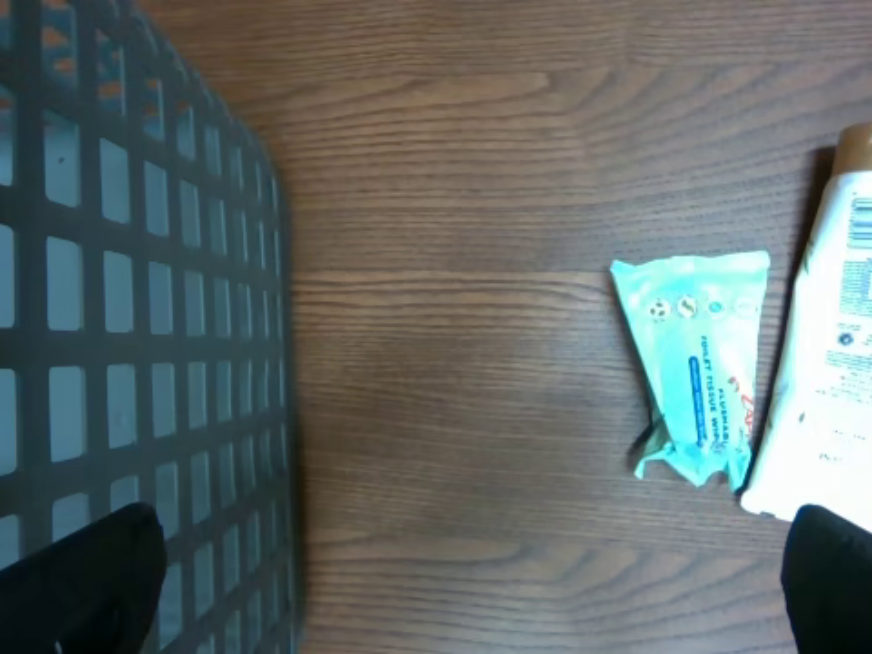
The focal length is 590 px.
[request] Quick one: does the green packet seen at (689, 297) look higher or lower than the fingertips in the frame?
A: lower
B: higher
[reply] B
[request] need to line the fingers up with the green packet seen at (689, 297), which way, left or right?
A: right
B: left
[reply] A
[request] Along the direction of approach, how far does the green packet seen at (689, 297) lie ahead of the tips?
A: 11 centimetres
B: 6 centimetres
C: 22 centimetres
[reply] C
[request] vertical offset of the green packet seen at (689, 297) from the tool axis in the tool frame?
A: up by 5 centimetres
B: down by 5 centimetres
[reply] B
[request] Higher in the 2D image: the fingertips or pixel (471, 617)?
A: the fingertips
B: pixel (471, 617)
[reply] A
